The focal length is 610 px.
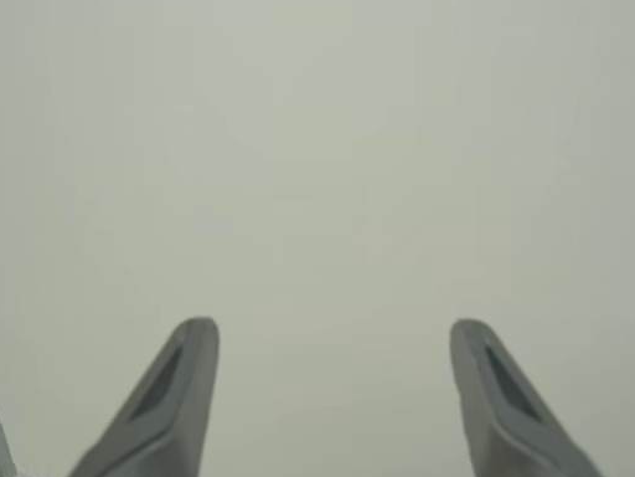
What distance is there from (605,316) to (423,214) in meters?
0.184

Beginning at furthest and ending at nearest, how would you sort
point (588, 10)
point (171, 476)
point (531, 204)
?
point (531, 204) → point (588, 10) → point (171, 476)

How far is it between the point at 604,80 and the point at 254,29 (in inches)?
11.48

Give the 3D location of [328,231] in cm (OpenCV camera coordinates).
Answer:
(1.0, -0.5, 57.5)

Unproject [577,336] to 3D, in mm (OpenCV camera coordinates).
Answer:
(234, 88, 530)

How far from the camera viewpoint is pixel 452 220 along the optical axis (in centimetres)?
53.7

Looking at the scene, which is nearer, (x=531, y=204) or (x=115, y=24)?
(x=531, y=204)

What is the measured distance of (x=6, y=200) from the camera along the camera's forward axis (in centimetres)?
66.8

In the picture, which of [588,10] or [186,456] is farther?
[588,10]

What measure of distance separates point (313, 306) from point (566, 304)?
236mm

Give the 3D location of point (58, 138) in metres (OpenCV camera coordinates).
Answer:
(-0.256, -0.097, 0.629)

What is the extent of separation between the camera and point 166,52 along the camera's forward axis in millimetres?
574

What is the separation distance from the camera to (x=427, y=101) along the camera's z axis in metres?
0.520

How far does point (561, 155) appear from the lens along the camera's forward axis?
1.637 feet

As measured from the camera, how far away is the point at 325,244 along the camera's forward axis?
579 mm

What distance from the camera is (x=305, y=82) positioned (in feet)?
1.790

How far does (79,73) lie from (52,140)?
7.6 cm

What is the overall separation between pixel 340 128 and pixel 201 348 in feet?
1.531

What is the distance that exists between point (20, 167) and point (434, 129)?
42.6 centimetres

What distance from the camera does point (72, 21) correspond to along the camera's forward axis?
59.2 centimetres

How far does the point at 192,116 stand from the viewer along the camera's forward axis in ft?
1.915

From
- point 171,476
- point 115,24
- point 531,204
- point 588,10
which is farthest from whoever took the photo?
point 115,24

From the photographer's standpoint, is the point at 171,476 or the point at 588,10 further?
the point at 588,10
